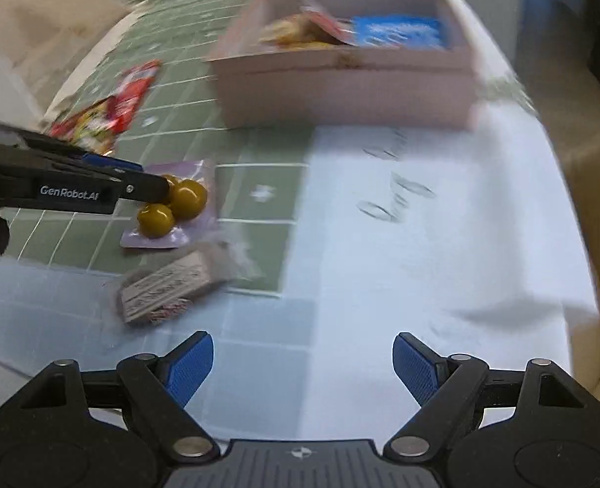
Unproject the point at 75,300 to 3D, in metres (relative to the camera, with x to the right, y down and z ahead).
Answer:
(-0.161, 0.040, 0.227)

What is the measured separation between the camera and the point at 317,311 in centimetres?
19.6

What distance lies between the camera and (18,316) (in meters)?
0.23

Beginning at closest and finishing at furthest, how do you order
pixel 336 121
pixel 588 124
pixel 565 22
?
pixel 336 121 < pixel 588 124 < pixel 565 22

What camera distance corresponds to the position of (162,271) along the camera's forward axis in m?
0.22

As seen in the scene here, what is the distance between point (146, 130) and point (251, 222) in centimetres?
17.7

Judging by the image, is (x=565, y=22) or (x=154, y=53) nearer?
(x=154, y=53)

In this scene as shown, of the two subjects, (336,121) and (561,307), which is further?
(336,121)

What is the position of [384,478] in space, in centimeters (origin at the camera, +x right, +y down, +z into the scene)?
(1.3, 3.5, 4.7)

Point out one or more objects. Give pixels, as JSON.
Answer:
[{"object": "clear-wrapped biscuit pack", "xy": [169, 285]}]

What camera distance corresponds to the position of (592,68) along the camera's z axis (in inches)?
60.28

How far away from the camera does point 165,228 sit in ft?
0.77

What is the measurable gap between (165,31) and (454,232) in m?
0.54

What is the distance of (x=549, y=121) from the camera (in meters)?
1.35

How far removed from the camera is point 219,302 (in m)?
0.21

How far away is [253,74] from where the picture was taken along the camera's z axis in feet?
0.82

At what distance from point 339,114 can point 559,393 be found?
0.24m

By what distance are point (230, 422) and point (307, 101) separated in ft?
0.73
